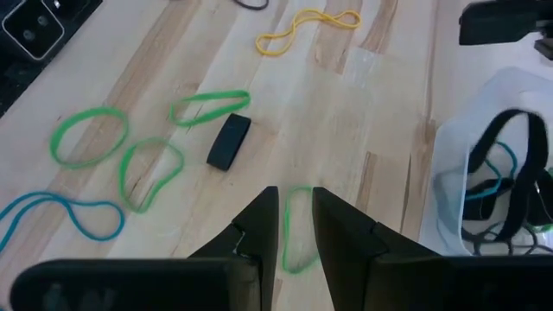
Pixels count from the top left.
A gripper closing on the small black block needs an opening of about 0.021 m.
